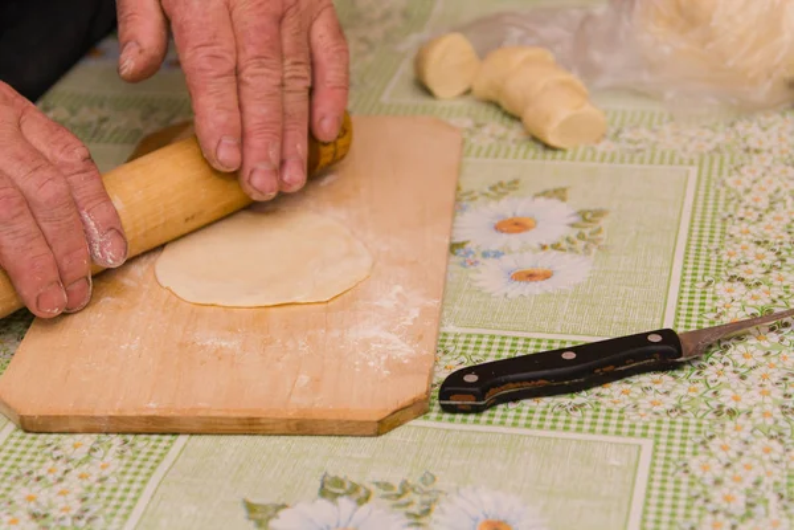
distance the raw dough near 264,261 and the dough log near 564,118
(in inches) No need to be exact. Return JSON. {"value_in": 8}
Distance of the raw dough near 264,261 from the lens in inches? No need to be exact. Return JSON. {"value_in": 32}
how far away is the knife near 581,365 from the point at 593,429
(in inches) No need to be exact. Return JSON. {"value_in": 1}
